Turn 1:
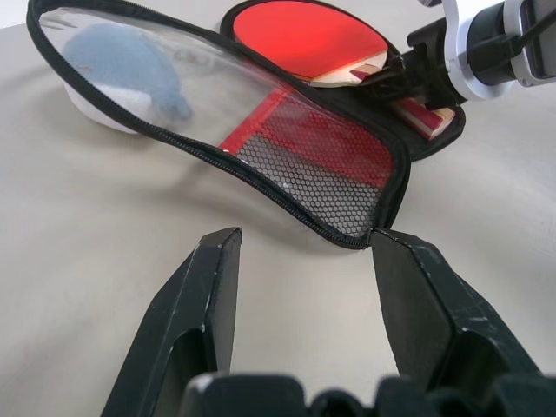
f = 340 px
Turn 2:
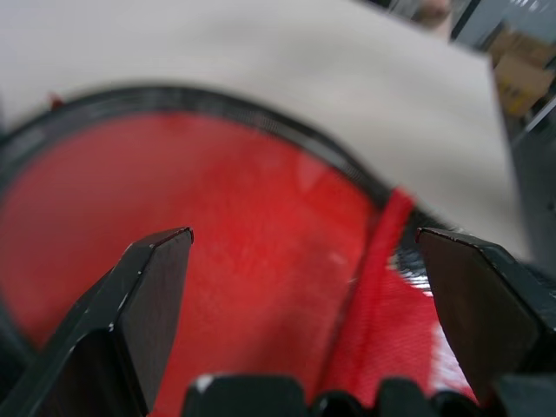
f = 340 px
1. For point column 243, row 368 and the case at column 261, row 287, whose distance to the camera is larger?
The case at column 261, row 287.
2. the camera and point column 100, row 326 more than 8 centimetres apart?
No.
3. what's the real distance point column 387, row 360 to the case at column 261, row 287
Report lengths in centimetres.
Approximately 5.8 centimetres.
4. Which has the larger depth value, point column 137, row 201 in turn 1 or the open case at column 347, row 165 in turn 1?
The open case at column 347, row 165 in turn 1.
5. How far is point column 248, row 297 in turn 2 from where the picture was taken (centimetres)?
Approximately 14.3 centimetres.
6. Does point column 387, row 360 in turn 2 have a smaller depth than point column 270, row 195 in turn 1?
Yes.
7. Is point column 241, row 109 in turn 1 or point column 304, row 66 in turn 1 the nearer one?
Point column 241, row 109 in turn 1.
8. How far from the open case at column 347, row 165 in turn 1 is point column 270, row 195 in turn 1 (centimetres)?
Approximately 8.3 centimetres.
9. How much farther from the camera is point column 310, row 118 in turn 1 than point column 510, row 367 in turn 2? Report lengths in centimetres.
22.8 centimetres.
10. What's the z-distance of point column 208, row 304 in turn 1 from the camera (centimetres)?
Approximately 6.4 centimetres.
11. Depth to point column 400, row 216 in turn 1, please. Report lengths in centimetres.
Approximately 24.2 centimetres.
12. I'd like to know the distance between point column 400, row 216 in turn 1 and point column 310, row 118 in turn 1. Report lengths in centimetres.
Approximately 11.3 centimetres.
